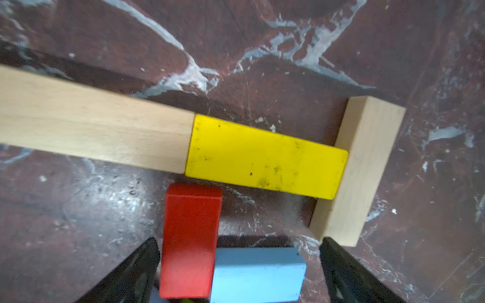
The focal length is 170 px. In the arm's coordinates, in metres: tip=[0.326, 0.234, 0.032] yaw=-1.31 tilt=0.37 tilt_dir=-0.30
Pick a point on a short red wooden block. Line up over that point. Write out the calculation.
Short red wooden block: pixel (190, 241)
Where the gripper would land: (233, 225)
Gap right in the picture ~ -0.027 m
Gap up in the picture ~ 0.002 m
Picture right, in the arm's axes = (cos(yaw), sin(yaw)) = (cos(-1.31), sin(-1.31)) = (0.258, -0.966)
Picture up, in the arm's axes = (-sin(yaw), cos(yaw)) = (0.966, 0.258)
Move = gap right * picture right + gap up * picture up = -0.027 * (0.258, -0.966) + 0.002 * (0.966, 0.258) = (-0.005, 0.027) m
New position = tip + move = (0.326, 0.234) + (-0.005, 0.027) = (0.321, 0.261) m
Distance to move = sqrt((-0.005)**2 + 0.027**2) = 0.027 m
Already lined up (within 0.02 m)? 0.027 >= 0.02, so no
